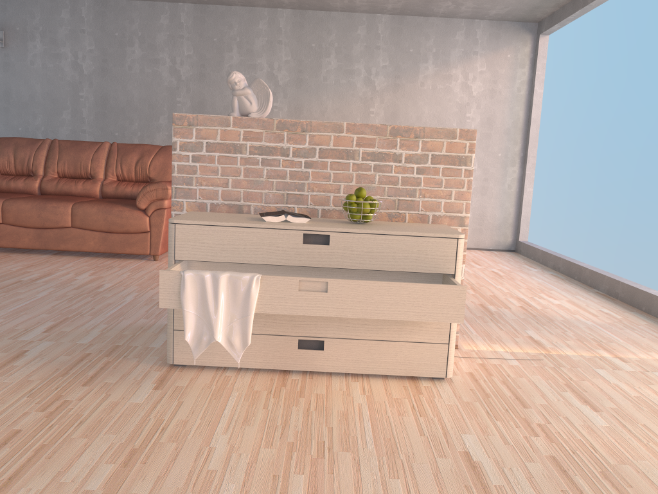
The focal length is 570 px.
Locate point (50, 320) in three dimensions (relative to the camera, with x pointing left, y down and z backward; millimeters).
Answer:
(1417, 374, -2899)

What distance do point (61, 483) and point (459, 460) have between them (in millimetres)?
1114

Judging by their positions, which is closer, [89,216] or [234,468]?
[234,468]

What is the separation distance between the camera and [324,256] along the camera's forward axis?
2.27 meters

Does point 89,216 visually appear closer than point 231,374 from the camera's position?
No

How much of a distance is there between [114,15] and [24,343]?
183 inches

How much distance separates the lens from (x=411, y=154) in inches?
105

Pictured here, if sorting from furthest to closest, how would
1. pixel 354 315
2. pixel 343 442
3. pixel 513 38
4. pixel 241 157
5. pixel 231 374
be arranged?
pixel 513 38
pixel 241 157
pixel 231 374
pixel 354 315
pixel 343 442

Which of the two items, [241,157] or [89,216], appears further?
[89,216]

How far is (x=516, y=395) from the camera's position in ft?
7.37

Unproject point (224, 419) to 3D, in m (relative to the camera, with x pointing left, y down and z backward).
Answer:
(0.35, 0.57, -1.90)

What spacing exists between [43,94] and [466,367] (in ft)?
18.5

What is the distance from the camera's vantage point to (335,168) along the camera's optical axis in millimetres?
2668

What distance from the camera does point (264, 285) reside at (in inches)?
81.4

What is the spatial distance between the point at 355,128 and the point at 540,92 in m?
4.21

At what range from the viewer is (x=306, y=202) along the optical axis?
2.69m

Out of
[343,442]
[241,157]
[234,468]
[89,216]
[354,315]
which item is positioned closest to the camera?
[234,468]

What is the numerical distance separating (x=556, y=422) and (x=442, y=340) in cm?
51

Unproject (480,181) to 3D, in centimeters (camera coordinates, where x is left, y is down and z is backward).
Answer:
(-168, -72, -631)

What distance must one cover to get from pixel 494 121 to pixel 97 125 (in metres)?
4.33

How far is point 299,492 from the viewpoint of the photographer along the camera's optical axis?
4.93 feet

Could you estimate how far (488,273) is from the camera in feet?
16.3

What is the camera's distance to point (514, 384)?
2.35 metres
